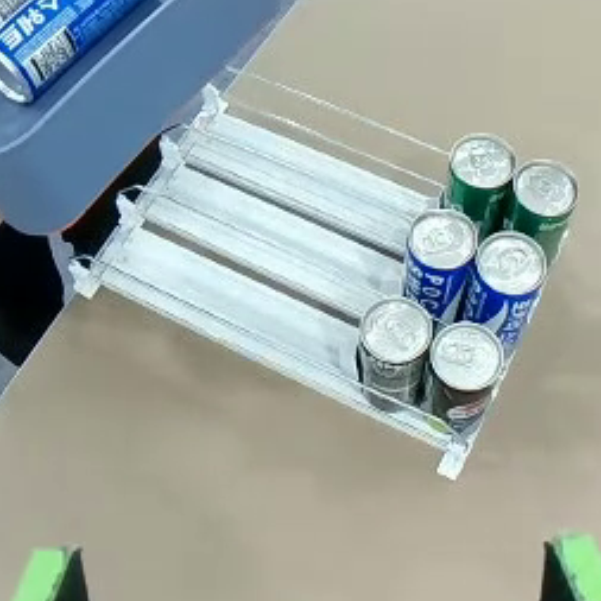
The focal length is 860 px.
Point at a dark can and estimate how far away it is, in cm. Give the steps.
Pixel: (464, 355)
Edge pixels: (431, 362), (492, 389)
Size in the image = √((492 − 431)² + (389 − 362)²) = 67 px
Actual size ≈ 4.7 cm
Depth = focal length × actual size / size in the image = 860 × 4.7 / 67 = 60.3 cm
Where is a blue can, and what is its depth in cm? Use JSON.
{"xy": [84, 1], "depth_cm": 53.0}
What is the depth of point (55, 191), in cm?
49.8
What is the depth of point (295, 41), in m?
0.887
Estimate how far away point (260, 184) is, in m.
0.802
